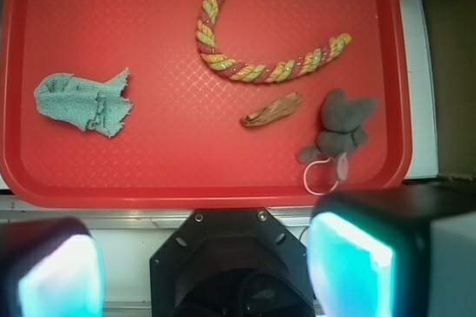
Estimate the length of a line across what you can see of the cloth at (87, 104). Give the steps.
Real span: about 8.5 cm
Edge pixels: (36, 108), (130, 102)
Span in pixels = sqrt((130 - 36)^2 + (108 - 102)^2) = 94 px
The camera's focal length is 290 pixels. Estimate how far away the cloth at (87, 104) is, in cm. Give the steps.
Distance from the camera = focal length * real span / span in pixels = 290 * 8.5 / 94 = 26.2 cm
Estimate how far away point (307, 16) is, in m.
0.295
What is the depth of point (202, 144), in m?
0.285
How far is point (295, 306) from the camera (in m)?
0.196
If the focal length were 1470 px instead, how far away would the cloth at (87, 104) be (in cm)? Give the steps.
Distance from the camera = focal length * real span / span in pixels = 1470 * 8.5 / 94 = 132.9 cm
